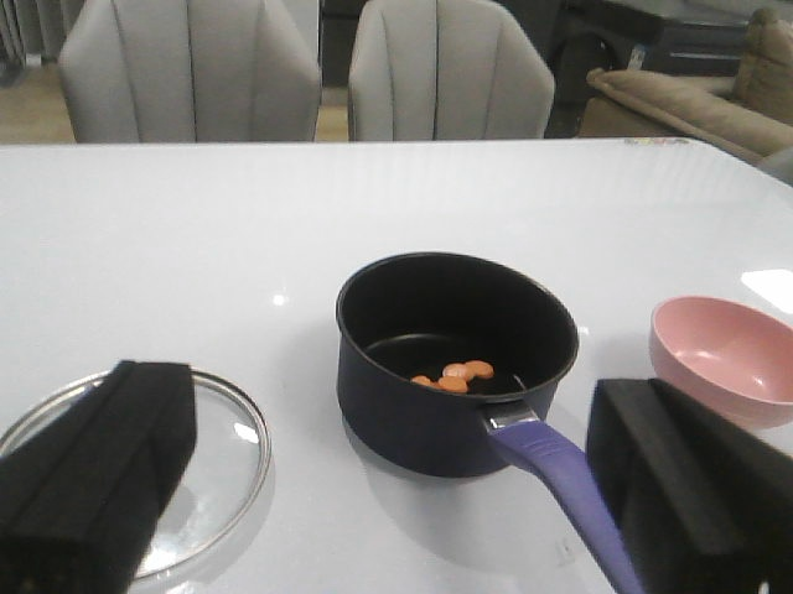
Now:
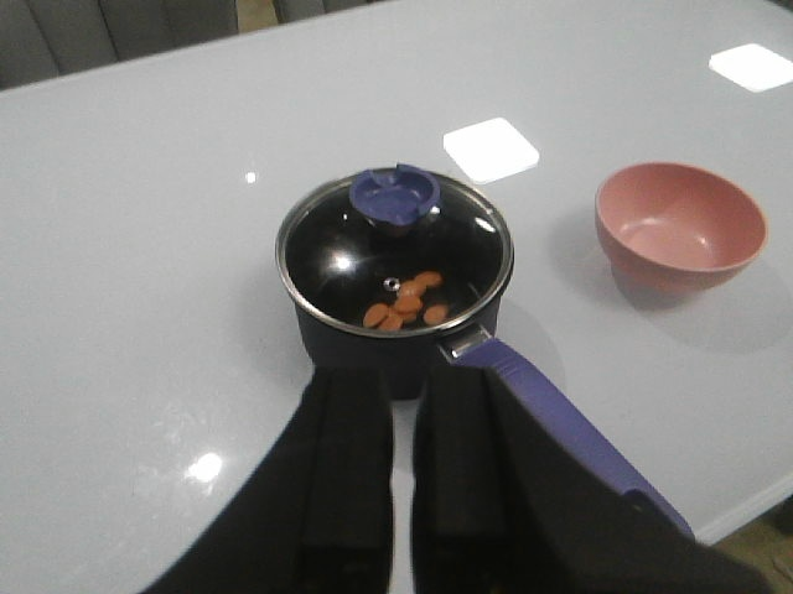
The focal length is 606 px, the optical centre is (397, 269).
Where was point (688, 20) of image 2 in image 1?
[737, 194]
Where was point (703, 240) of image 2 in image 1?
[760, 381]
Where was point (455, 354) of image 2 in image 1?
[495, 425]
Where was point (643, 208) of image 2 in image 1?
[697, 342]
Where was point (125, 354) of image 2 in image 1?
hidden
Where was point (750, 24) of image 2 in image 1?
out of view
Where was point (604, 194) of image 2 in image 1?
[659, 313]
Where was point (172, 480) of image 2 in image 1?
hidden
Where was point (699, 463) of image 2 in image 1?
out of view
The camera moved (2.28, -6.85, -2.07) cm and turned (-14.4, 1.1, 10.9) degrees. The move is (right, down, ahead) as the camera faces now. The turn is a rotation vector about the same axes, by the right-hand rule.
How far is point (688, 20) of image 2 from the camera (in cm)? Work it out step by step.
In image 1: (737, 194)
Lens distortion: small
Without the rotation = (737, 194) rotated by (14.4, -1.1, -10.9) degrees = (712, -35)
Shift in y = -35 - 20 = -55 px
Pixels from centre = -35 - 269 = -304 px
Depth = (focal length * move down - pixels from centre * move ahead) / shift = (606 * (-6.85) - (-304) * (-2.07)) / (-55) = (-4151.1 - 629.28) / (-55) = -4780.38 / (-55) = 86.9 cm
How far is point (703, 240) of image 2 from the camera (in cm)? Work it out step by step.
In image 1: (760, 381)
Lens distortion: small
Without the rotation = (760, 381) rotated by (14.4, -1.1, -10.9) degrees = (744, 159)
Shift in y = 159 - 240 = -81 px
Pixels from centre = 159 - 269 = -110 px
Depth = (focal length * move down - pixels from centre * move ahead) / shift = (606 * (-6.85) - (-110) * (-2.07)) / (-81) = (-4151.1 - 227.7) / (-81) = -4378.8 / (-81) = 54.1 cm
